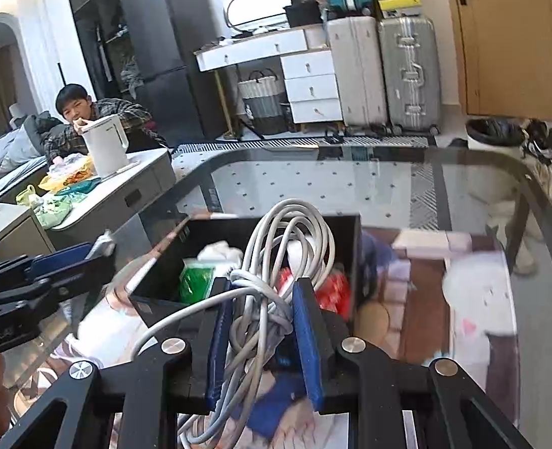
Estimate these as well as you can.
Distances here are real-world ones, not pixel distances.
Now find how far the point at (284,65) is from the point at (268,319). around 2.04 m
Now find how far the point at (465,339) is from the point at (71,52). around 3.61 m
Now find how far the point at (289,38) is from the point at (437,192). around 1.72 m
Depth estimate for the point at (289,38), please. around 1.71 m
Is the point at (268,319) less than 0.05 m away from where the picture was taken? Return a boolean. false
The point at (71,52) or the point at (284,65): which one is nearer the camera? the point at (284,65)
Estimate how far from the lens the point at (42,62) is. around 2.31 m
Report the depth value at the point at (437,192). around 0.43 m
